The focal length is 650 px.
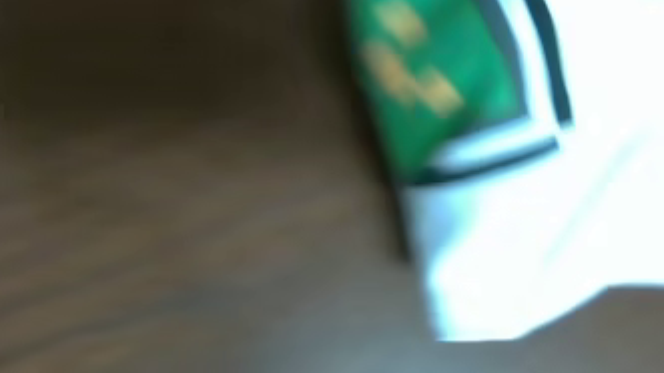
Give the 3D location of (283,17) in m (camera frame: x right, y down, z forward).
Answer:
(-0.016, -0.059, 0.238)

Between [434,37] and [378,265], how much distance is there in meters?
0.086

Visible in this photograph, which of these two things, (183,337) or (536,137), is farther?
(183,337)

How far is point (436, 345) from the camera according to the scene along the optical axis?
0.765 ft

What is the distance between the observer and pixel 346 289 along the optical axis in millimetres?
232

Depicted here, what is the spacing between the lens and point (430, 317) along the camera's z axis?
0.767 feet

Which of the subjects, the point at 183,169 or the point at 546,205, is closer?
the point at 546,205

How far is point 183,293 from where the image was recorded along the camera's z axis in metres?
0.228

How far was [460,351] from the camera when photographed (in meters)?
0.234

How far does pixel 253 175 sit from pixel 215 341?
0.059 metres

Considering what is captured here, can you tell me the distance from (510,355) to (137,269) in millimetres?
136

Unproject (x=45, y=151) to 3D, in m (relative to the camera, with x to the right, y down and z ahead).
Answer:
(-0.093, -0.011, 0.229)

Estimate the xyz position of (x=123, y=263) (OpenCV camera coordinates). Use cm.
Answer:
(-6.9, 2.6, 22.8)

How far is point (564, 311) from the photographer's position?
23.7 centimetres

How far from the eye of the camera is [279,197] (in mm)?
233

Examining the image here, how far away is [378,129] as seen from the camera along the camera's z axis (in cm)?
23.8

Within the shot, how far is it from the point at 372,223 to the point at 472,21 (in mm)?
83

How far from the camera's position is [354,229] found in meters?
0.234

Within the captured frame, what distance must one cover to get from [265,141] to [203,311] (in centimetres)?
6.2

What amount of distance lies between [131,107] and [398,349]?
0.408 feet

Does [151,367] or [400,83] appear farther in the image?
[151,367]
